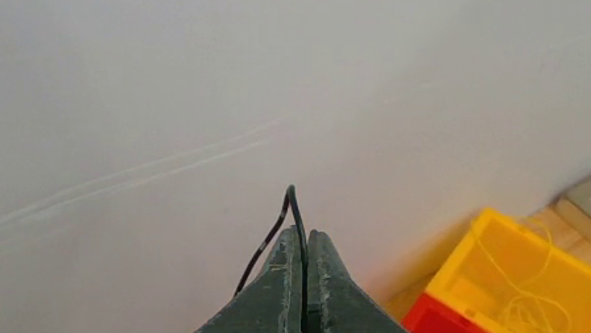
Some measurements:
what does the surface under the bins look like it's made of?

it looks like it's made of wood.

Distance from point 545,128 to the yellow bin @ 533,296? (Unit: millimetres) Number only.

143

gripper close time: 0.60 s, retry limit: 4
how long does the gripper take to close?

it takes 0.60 s to close.

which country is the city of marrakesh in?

morocco

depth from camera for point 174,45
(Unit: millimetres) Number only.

197

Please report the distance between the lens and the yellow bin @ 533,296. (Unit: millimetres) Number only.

477

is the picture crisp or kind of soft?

a bit soft and blurry

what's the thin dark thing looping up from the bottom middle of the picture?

a black cable

